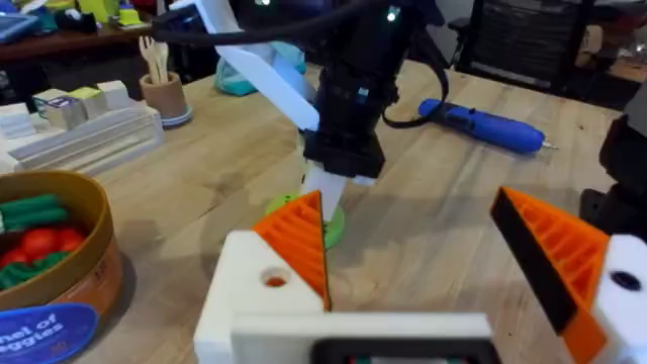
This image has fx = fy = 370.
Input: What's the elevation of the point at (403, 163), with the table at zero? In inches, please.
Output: ~0.0 inches
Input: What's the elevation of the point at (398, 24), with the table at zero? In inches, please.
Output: ~9.2 inches
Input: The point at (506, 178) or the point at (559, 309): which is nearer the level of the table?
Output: The point at (506, 178)
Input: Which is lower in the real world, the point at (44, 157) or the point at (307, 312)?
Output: The point at (44, 157)
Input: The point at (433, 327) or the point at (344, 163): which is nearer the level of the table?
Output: The point at (344, 163)
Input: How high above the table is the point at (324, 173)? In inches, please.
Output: ~4.8 inches
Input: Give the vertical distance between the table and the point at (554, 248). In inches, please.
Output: ~8.6 inches
